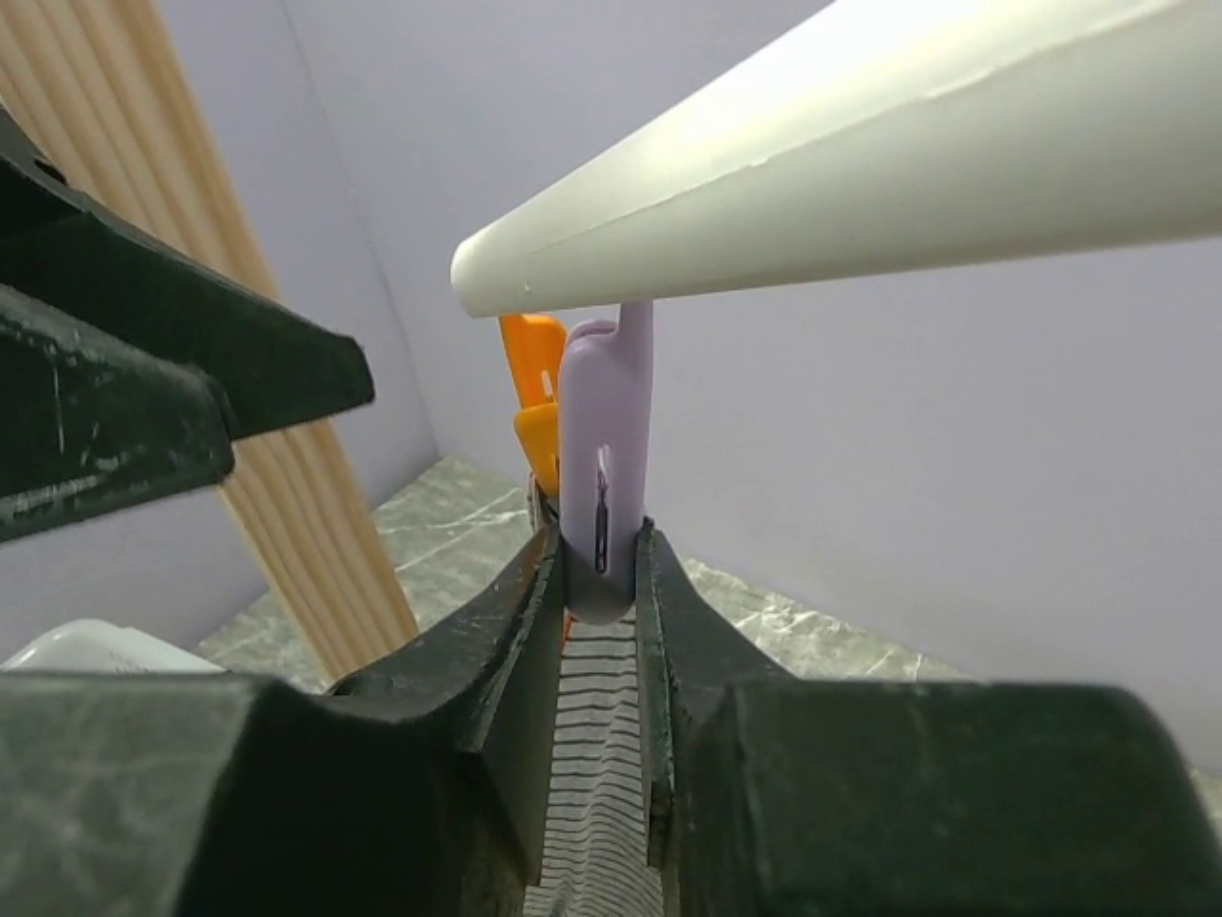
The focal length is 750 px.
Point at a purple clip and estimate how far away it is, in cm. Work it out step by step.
Position in the image: (608, 358)
Edges: (560, 463), (646, 463)
Apparent size = 646 - 560 = 86 px
Physical size: about 1.5 cm
Distance from the camera = focal length * physical size / apparent size = 750 * 1.5 / 86 = 13.1 cm
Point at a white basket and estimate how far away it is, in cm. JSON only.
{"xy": [83, 644], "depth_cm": 54.9}
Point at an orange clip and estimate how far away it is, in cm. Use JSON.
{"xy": [531, 339], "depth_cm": 16.8}
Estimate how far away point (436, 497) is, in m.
0.791
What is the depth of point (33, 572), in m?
0.565
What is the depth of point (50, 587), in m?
0.576
